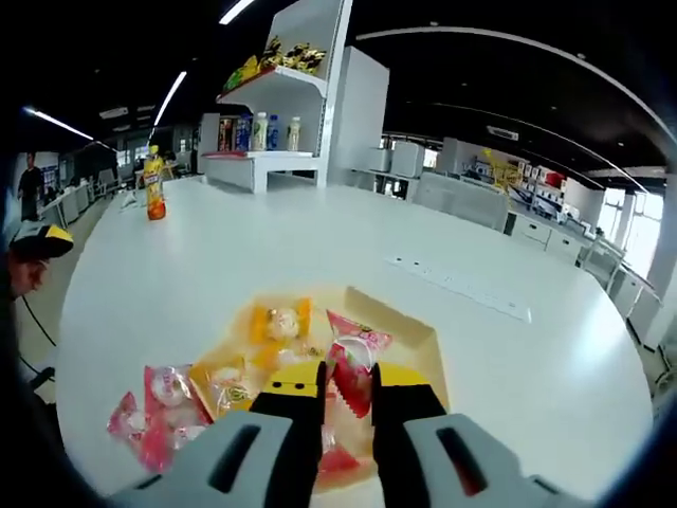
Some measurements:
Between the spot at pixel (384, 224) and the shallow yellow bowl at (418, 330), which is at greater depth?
The spot at pixel (384, 224) is further away.

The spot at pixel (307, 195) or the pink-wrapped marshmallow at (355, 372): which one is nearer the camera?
The pink-wrapped marshmallow at (355, 372), by the look of it.

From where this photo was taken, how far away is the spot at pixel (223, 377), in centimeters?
Close to 11.6 cm.

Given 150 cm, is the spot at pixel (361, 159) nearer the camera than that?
no

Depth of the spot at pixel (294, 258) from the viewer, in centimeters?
36.8 cm or so.

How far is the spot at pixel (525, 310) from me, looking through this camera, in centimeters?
28.8 cm from the camera.

